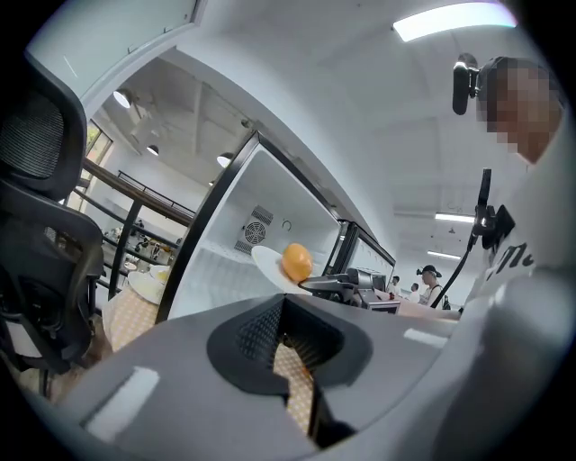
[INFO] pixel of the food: 296,262
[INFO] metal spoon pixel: not in view
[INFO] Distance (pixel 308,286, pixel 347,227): 10.8 inches
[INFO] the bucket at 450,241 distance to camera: bucket not visible
